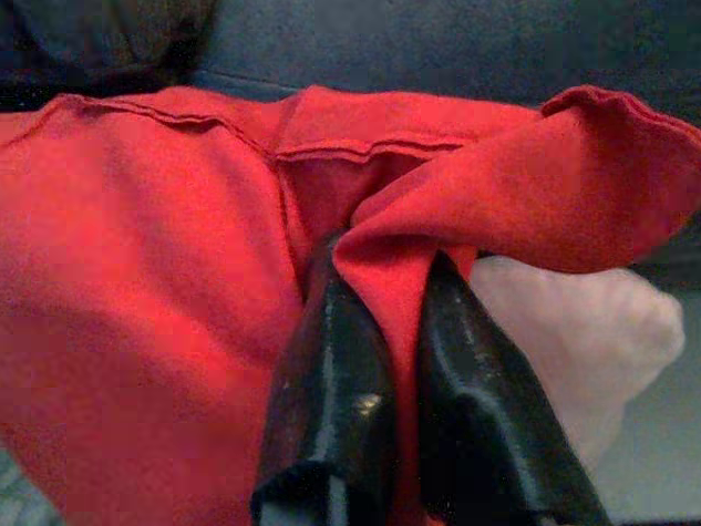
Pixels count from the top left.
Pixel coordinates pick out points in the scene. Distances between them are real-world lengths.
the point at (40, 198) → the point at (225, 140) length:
1.8 inches
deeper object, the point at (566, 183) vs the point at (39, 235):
the point at (39, 235)
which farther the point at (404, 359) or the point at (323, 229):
the point at (323, 229)
